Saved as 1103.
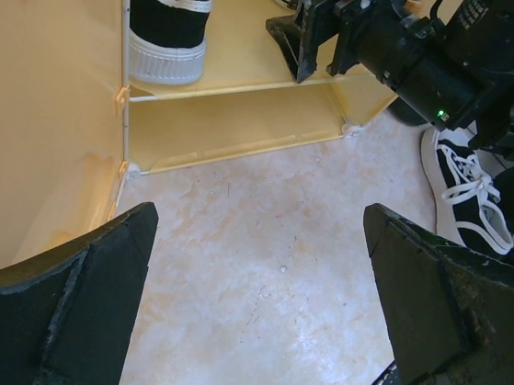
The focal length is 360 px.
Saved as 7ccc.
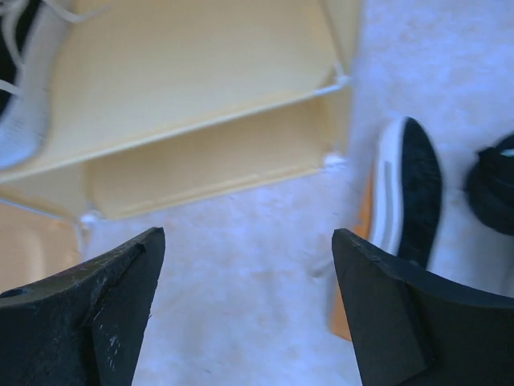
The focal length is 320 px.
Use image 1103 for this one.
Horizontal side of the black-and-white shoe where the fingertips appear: left
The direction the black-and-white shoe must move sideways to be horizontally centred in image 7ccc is right.
